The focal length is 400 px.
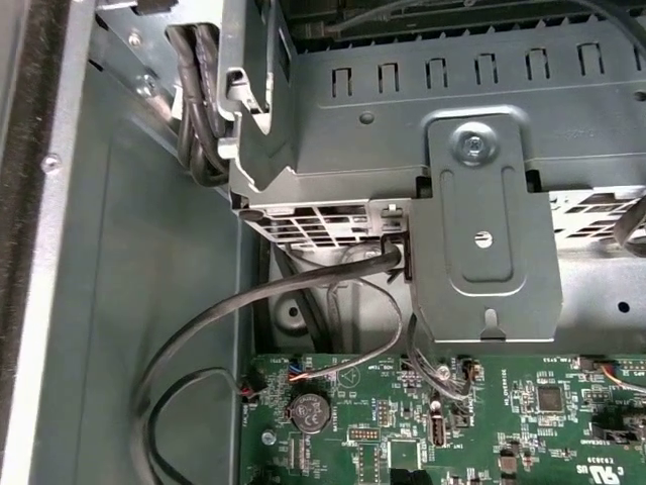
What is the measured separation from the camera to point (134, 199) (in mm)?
137

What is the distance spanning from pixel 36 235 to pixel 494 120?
14.8 cm

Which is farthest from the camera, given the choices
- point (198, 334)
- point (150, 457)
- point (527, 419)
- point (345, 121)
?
point (527, 419)

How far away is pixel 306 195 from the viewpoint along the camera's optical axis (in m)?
0.154

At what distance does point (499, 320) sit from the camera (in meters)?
0.136

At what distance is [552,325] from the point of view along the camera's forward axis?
135 mm

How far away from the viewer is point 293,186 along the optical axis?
15.4 cm

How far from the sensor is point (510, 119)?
14.6 cm

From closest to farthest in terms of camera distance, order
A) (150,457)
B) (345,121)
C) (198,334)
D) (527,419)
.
(150,457) < (345,121) < (198,334) < (527,419)

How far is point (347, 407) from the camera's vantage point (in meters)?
0.215

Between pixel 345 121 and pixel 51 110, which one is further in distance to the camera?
pixel 345 121

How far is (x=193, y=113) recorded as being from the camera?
14.1 centimetres

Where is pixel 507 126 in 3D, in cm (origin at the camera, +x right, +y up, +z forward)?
(6.8, 4.4, 14.6)

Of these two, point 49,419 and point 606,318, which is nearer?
point 49,419

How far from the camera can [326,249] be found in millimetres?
243

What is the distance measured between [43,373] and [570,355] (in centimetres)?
22.6

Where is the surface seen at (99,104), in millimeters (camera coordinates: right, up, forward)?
(-68, 44, 121)

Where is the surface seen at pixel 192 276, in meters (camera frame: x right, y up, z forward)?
(-0.058, -0.013, 0.177)

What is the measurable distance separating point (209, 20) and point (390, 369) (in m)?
0.179

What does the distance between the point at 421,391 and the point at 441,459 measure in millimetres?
35

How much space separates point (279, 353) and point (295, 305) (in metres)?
0.030

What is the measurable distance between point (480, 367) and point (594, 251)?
0.311ft

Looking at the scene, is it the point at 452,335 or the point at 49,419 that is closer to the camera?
the point at 49,419
